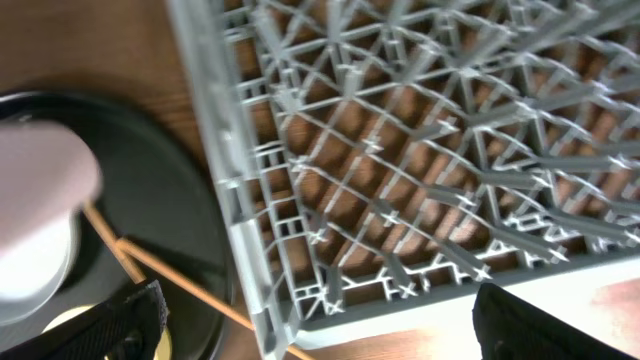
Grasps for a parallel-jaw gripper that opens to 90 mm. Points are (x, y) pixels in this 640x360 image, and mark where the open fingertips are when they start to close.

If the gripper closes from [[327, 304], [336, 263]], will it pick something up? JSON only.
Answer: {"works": true}

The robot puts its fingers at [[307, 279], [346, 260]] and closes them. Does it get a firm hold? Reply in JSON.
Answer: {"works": false, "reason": "slips"}

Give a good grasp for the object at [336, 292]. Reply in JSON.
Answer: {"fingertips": [[316, 282], [354, 284]]}

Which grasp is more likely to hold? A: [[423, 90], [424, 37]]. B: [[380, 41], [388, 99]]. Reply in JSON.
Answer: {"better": "A", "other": "misses"}

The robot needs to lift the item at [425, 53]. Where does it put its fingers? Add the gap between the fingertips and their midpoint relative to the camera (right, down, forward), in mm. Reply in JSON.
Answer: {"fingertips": [[424, 86], [428, 44]], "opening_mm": 32, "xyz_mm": [84, -88, 250]}

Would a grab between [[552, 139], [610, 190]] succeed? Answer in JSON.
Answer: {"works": true}

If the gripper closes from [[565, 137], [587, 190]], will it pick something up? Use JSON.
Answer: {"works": true}

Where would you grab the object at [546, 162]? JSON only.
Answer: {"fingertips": [[567, 180], [586, 144]]}

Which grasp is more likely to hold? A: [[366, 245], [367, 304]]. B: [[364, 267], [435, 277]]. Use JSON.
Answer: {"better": "B", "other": "misses"}

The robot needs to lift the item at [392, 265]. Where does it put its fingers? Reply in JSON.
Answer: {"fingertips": [[378, 282], [417, 264]]}

